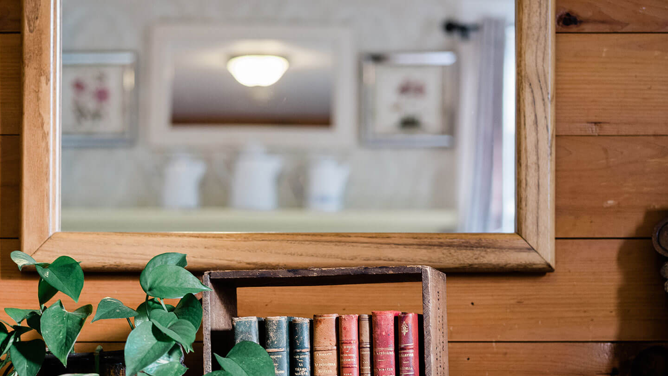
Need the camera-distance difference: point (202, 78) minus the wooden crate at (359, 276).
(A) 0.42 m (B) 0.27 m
B
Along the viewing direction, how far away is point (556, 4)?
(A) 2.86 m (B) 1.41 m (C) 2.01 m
B
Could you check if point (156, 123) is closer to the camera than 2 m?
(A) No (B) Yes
B
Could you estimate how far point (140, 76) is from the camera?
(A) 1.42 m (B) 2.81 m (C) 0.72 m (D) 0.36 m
A
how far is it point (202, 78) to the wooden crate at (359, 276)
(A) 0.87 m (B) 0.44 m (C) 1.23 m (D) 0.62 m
B
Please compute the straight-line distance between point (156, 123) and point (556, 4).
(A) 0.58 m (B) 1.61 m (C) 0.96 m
A
